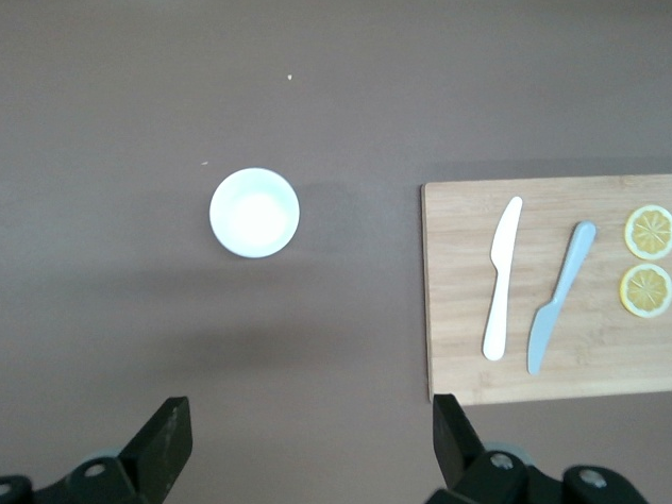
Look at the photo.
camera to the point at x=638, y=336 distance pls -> approximately 17.4 in
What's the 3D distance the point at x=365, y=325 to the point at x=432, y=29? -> approximately 12.9 in
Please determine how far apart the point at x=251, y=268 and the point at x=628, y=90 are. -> approximately 18.0 in
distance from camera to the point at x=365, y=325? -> approximately 17.3 in
